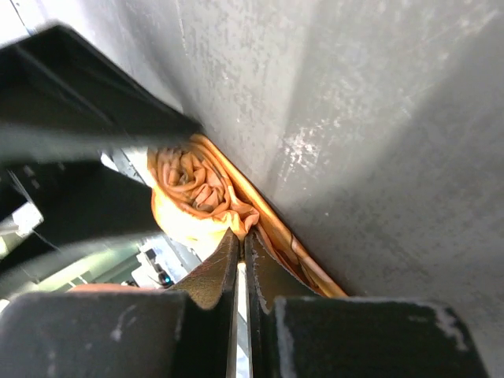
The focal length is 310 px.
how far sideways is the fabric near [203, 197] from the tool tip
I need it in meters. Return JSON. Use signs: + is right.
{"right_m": -0.017}

